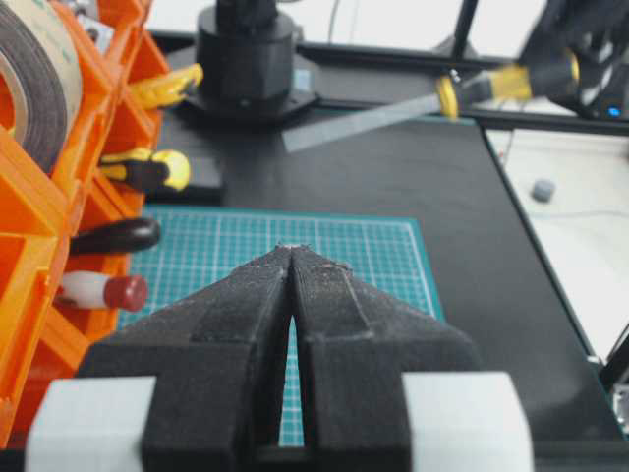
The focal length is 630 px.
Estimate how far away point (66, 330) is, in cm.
29.7
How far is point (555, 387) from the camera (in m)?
0.542
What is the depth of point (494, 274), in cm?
64.2
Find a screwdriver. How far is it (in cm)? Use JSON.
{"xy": [134, 235], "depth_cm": 35.7}
